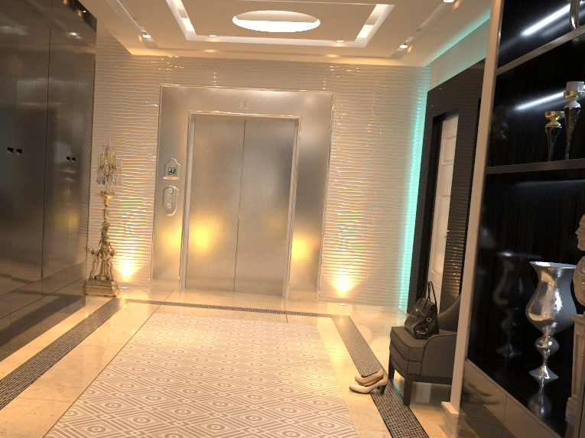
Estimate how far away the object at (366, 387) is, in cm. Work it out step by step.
Edge pixels: (349, 389), (387, 376)
Real span ≈ 24.7 cm
Span in the image = √((387 − 349)² + (389 − 376)²) = 40 px
Focal length ≈ 680 px
Depth = focal length × real span ÷ span in the image = 680 × 24.7 ÷ 40 = 419.9 cm
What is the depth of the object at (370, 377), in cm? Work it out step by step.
Edge pixels: (355, 383), (384, 372)
Real span ≈ 20.3 cm
Span in the image = √((384 − 355)² + (383 − 372)²) = 31 px
Depth = focal length × real span ÷ span in the image = 680 × 20.3 ÷ 31 = 445.3 cm
